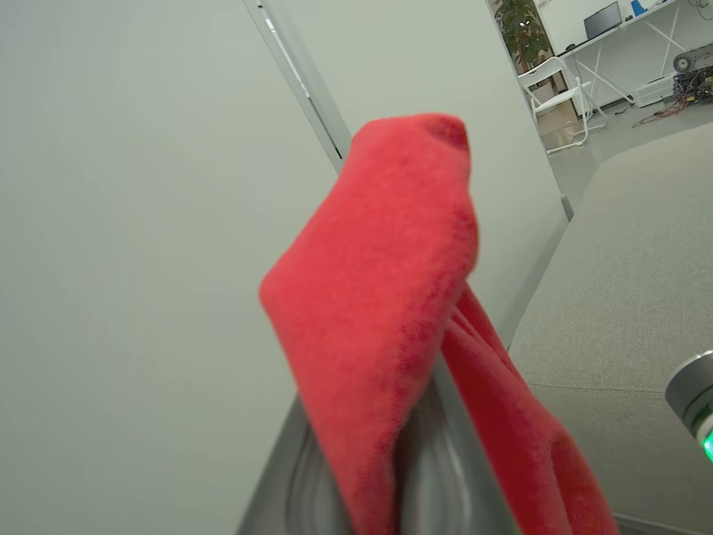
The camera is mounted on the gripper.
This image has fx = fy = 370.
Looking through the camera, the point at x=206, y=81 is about 568 millimetres away.
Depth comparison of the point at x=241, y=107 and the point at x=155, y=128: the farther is the point at x=241, y=107.
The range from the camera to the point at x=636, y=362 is 454 millimetres.
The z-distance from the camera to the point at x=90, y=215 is 452 millimetres.
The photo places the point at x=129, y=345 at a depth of 468 millimetres.
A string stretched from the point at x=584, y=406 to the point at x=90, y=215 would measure 695 millimetres.
